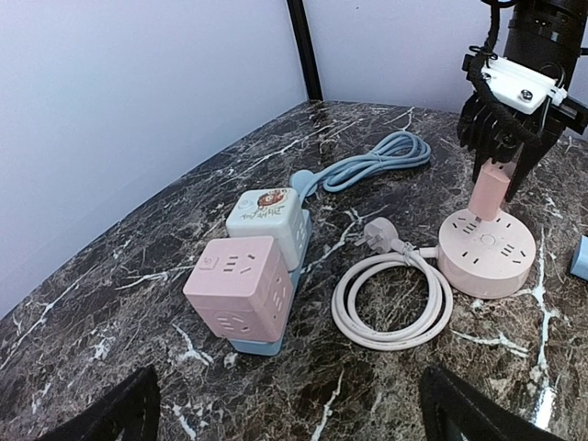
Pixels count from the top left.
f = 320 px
(1) If the column index for the round pink socket hub were accidentally copied from the plug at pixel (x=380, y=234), would it be too large or too small, with columns numbered left to right?
Solution: too small
(2) Where should a robot be, left or right of the round pink socket hub, to push it away from the side edge of the picture it's nearest?
Solution: right
